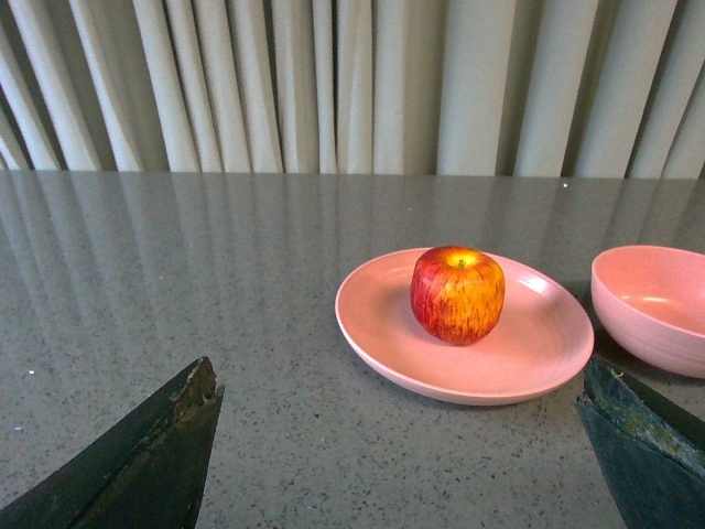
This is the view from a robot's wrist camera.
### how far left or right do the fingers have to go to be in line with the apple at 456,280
6.4 cm right

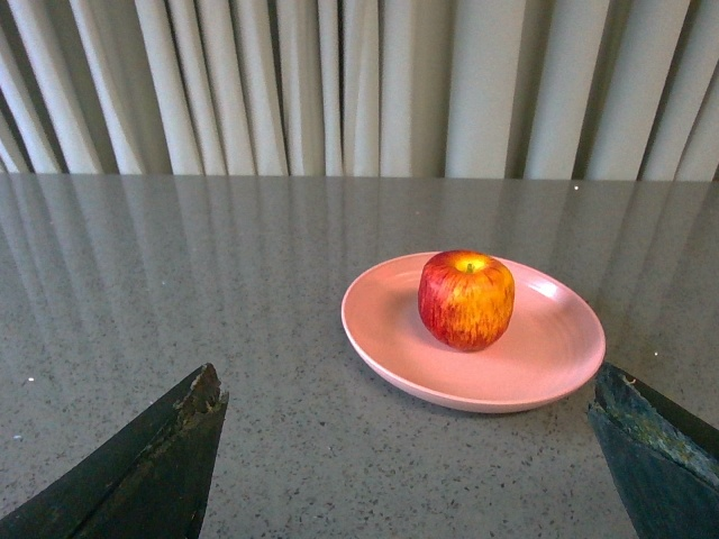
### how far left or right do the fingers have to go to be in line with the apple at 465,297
6.4 cm right

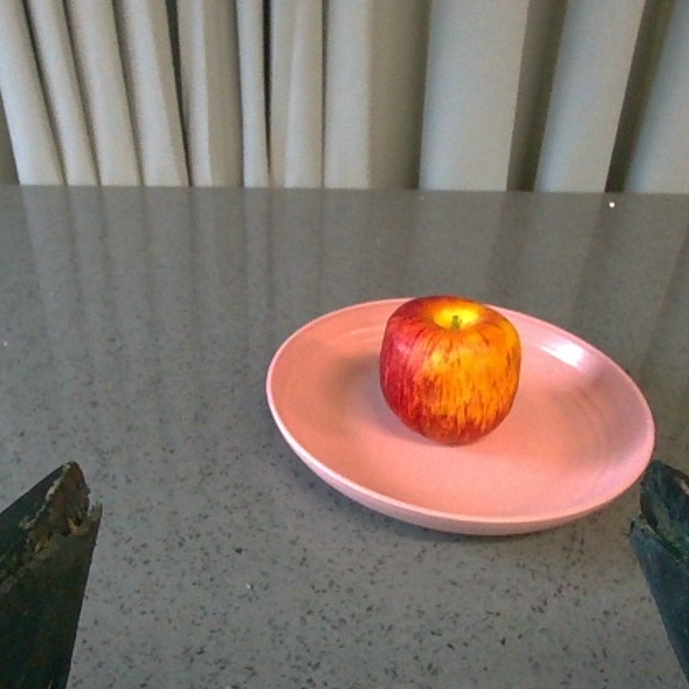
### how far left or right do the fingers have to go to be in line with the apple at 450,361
6.4 cm right

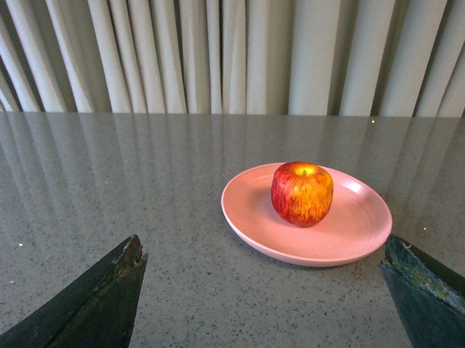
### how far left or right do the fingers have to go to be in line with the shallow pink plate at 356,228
13.5 cm right

